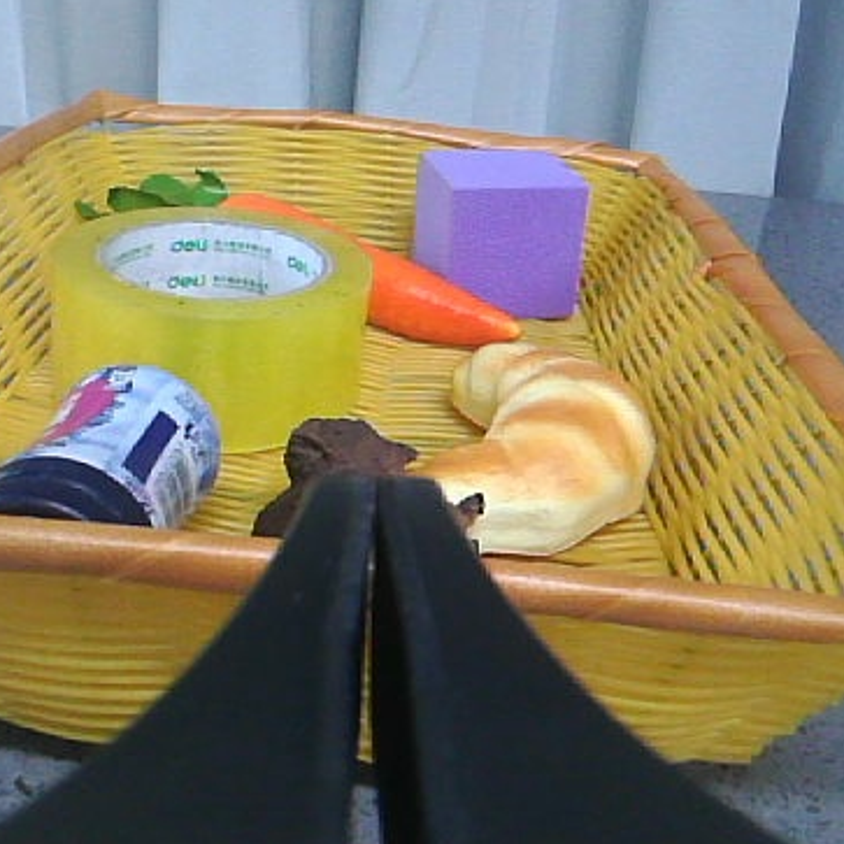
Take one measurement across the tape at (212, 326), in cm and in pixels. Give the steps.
Actual size ≈ 10.2 cm
Edge pixels: (54, 331), (363, 331)
Size in pixels = 363 - 54 = 309 px
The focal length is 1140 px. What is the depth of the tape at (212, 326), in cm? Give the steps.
Distance from the camera = focal length · actual size / size in pixels = 1140 · 10.2 / 309 = 37.6 cm
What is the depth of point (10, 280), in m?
0.414
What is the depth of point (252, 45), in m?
0.709
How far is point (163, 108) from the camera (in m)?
0.554
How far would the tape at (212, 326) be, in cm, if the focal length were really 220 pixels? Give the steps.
Distance from the camera = focal length · actual size / size in pixels = 220 · 10.2 / 309 = 7.3 cm
